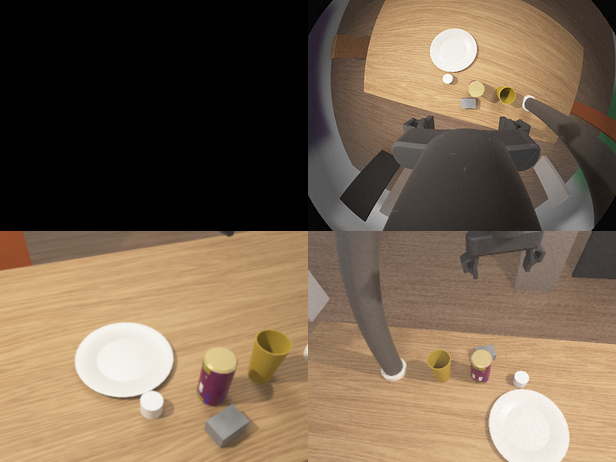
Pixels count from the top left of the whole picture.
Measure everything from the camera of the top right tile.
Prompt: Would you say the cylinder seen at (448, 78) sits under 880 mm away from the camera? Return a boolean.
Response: True

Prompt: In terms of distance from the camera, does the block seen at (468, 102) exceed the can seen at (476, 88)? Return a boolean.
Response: True

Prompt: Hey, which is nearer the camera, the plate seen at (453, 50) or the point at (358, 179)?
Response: The plate seen at (453, 50) is closer to the camera.

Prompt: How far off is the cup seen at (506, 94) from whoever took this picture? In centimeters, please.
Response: Looks like 49.6 cm.

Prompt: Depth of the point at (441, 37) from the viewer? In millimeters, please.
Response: I'd estimate 431 mm.

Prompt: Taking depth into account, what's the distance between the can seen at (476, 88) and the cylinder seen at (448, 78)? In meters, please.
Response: Roughly 0.159 m in a straight line.

